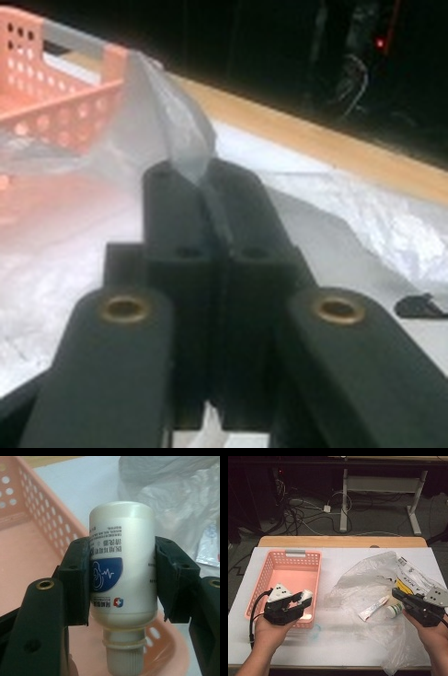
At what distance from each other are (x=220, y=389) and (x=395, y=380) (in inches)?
1.11

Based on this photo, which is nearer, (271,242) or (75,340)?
(75,340)

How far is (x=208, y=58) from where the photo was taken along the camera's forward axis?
156.4 centimetres

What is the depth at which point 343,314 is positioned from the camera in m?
0.075

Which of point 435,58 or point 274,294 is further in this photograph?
point 435,58

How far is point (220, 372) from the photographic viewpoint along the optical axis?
0.278 ft

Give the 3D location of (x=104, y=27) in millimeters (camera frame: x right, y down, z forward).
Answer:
(-296, -488, 1503)

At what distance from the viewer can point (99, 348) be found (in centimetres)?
6.5

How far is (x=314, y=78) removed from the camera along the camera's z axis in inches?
73.11

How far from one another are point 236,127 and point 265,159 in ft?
0.253

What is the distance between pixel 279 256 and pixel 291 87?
68.17 inches

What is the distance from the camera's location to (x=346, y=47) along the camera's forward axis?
1947 mm

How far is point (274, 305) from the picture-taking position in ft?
0.269

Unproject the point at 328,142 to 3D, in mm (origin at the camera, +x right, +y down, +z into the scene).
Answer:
(90, -73, 563)

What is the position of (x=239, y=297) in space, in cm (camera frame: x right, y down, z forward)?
(0.2, 0.9, 8.1)

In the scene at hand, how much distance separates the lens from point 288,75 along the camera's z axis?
1.728 m

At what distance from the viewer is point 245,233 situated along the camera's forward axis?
8.8cm

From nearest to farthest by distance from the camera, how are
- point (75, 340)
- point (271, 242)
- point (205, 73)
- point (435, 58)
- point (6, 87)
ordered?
1. point (75, 340)
2. point (271, 242)
3. point (6, 87)
4. point (205, 73)
5. point (435, 58)

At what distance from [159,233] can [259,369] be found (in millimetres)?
22

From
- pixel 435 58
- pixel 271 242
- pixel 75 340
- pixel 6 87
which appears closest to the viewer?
pixel 75 340

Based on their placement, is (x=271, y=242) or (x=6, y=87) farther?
(x=6, y=87)

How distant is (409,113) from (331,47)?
320mm
